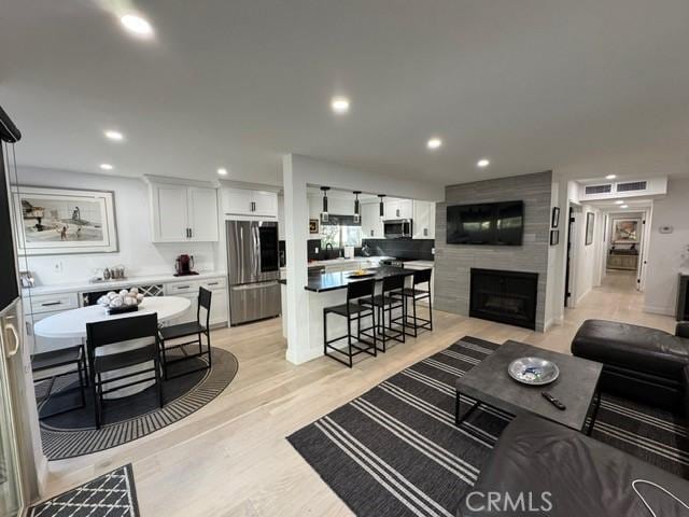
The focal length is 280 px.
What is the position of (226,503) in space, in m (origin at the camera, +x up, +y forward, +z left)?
(-1.45, 1.68, 0.70)

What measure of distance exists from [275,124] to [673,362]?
3907 millimetres

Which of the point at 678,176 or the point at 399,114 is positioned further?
the point at 678,176

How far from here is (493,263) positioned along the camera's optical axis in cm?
489

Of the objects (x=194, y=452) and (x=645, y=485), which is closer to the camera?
(x=645, y=485)

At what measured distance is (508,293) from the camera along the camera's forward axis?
15.7 feet

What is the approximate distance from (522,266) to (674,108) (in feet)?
9.33

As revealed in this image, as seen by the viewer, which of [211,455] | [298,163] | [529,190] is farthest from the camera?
[529,190]

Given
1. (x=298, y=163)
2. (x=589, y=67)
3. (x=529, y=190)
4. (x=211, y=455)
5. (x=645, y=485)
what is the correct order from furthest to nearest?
(x=529, y=190)
(x=298, y=163)
(x=211, y=455)
(x=589, y=67)
(x=645, y=485)

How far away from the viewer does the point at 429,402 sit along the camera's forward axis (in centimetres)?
265

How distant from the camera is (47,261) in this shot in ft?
12.6

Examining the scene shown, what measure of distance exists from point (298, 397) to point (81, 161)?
3.81 metres

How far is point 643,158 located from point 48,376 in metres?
6.74

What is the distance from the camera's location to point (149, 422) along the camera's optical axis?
242cm

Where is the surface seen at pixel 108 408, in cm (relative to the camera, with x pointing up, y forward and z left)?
(-140, 264, 220)

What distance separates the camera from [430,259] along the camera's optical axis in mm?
6703

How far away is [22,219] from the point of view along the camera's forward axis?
3.67 metres

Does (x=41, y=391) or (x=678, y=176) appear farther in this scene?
(x=678, y=176)

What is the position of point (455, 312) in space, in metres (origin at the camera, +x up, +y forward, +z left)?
(-1.04, 5.44, -2.14)

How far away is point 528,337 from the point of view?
13.8 feet

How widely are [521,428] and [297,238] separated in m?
2.57

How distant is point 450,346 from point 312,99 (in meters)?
3.48

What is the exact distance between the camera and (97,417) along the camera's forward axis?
2334 mm
